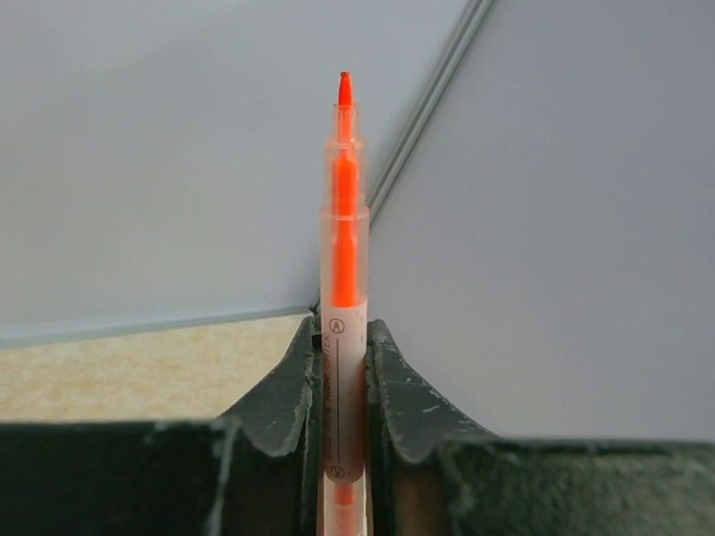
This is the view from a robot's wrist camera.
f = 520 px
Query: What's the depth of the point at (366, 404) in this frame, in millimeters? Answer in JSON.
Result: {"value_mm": 117}
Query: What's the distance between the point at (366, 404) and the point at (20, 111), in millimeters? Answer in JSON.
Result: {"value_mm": 621}
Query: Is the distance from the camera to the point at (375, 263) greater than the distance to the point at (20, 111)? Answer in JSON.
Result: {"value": true}
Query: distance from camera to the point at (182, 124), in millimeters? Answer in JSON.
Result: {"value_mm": 700}
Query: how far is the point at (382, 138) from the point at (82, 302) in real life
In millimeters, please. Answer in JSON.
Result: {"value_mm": 580}
